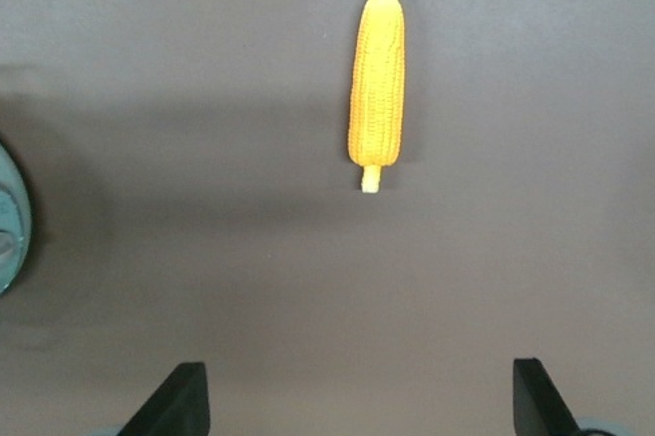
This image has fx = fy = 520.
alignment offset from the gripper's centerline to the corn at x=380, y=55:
0.1 cm left and 13.4 cm up
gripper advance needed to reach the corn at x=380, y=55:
32.7 cm
